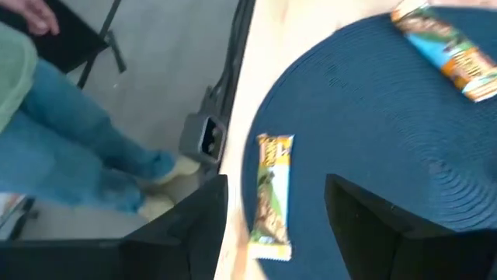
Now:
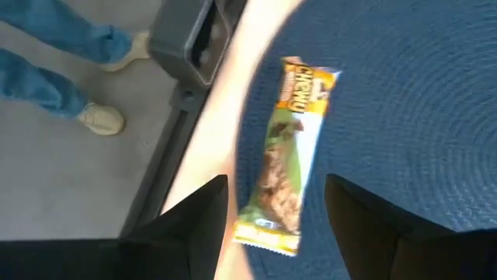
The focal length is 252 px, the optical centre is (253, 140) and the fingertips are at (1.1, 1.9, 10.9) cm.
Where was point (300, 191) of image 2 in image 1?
[283, 214]
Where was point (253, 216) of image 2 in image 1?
[257, 236]
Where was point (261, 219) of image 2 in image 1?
[262, 237]
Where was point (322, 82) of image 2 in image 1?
[282, 144]
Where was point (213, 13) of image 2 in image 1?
[210, 124]
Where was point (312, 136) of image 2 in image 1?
[284, 178]
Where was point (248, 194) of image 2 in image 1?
[252, 222]
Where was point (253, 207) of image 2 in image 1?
[256, 230]
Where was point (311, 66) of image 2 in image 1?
[274, 136]
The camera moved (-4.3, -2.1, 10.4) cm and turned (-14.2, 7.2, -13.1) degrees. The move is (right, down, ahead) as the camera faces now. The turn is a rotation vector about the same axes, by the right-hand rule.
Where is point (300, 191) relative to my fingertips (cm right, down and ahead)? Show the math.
Match in image 1: (283, 214)
Lens distortion: small
Corrected for the turn = (283, 214) rotated by (14.2, -7.2, 13.1) degrees = (241, 151)
Parallax in x = 241 - 300 = -59 px
Pixels from centre = 241 - 253 = -12 px
Depth = (focal length * move right - pixels from centre * move ahead) / parallax = (252 * (-4.3) - (-12) * 10.4) / (-59) = (-1083.6 - (-124.8)) / (-59) = -958.8 / (-59) = 16.3 cm
Right of the camera = (x - centre x) * depth / focal length = (300 - 253) * 16.3 / 252 = 3.0 cm
Down from the camera = (y - centre y) * depth / focal length = (191 - 140) * 16.3 / 252 = 3.3 cm
From the fingertips = (right, down, depth) - fingertips = (3.0, 3.3, 16.3) - (1.1, 1.9, 10.9) = (1.9, 1.4, 5.4) cm
Between the fingers? no
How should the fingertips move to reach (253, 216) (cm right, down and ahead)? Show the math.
Match in image 1: (257, 236)
Lens distortion: small
Corrected for the turn = (257, 236) rotated by (14.2, -7.2, 13.1) degrees = (212, 165)
Parallax in y = 165 - 216 = -51 px
Pixels from centre = 165 - 140 = 25 px
Depth = (focal length * move down - pixels from centre * move ahead) / parallax = (252 * (-2.1) - 25 * 10.4) / (-51) = (-529.2 - 260) / (-51) = -789.2 / (-51) = 15.5 cm
Right of the camera = (x - centre x) * depth / focal length = (253 - 253) * 15.5 / 252 = 0.0 cm
Down from the camera = (y - centre y) * depth / focal length = (216 - 140) * 15.5 / 252 = 4.7 cm
From the fingertips = (right, down, depth) - fingertips = (0.0, 4.7, 15.5) - (1.1, 1.9, 10.9) = (-1.1, 2.8, 4.6) cm
Between the fingers? no
